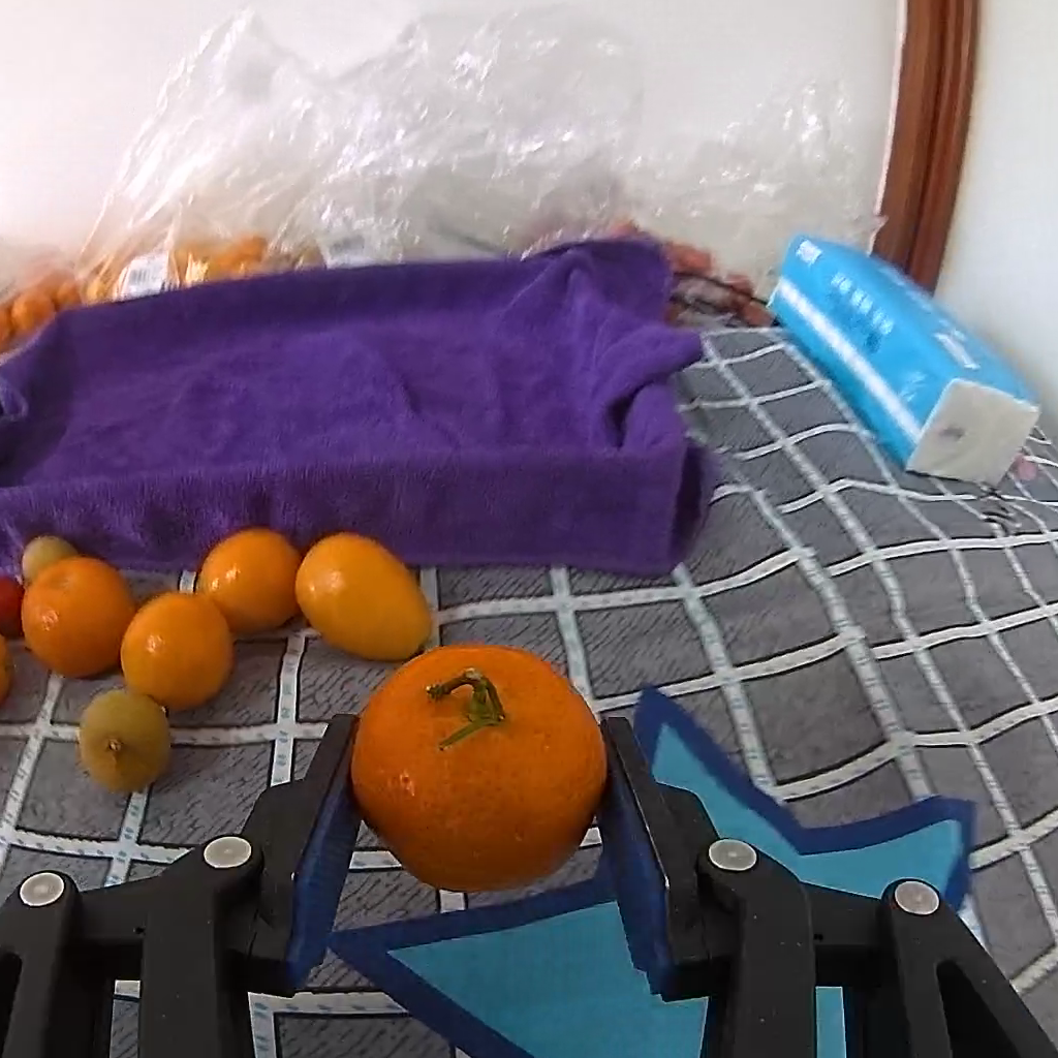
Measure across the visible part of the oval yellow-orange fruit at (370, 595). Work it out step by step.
True span ≈ 3.1 cm
Edge pixels: (326, 642), (401, 563)
Apparent span = sqrt((401 - 326)^2 + (642 - 563)^2) = 109 px
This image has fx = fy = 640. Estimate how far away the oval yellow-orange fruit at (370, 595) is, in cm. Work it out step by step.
Depth = focal length * true span / apparent span = 640 * 3.1 / 109 = 18.2 cm
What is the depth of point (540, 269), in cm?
33.2
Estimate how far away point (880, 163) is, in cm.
41.5
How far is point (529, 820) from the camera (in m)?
0.090
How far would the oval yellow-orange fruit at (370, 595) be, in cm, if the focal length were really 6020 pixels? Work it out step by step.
Depth = focal length * true span / apparent span = 6020 * 3.1 / 109 = 171.2 cm
